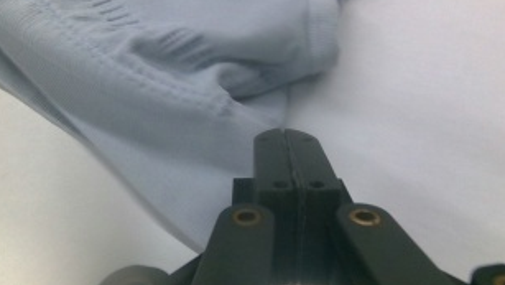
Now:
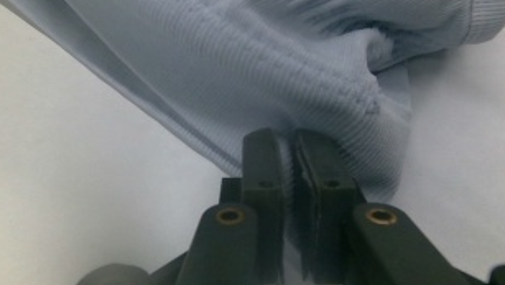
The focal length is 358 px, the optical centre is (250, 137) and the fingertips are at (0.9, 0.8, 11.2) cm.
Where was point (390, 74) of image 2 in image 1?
[268, 96]
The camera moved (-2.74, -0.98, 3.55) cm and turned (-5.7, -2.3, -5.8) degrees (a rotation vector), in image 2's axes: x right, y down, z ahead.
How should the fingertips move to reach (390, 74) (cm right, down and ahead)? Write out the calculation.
In image 1: (268, 96)
Lens distortion: small
With the camera's turn undone = (268, 96) rotated by (5.7, 2.3, 5.8) degrees = (289, 62)
Shift in x = 289 - 390 = -101 px
Pixels from centre = 289 - 250 = 39 px
Depth = (focal length * move right - pixels from centre * move ahead) / shift = (358 * (-2.74) - 39 * 3.55) / (-101) = (-980.92 - 138.45) / (-101) = -1119.37 / (-101) = 11.1 cm
Right of the camera = (x - centre x) * depth / focal length = (390 - 250) * 11.1 / 358 = 4.3 cm
Down from the camera = (y - centre y) * depth / focal length = (74 - 137) * 11.1 / 358 = -2.0 cm
Offset = (right, down, depth) - fingertips = (4.3, -2.0, 11.1) - (0.9, 0.8, 11.2) = (3.4, -2.8, -0.1) cm
Between the fingers? no
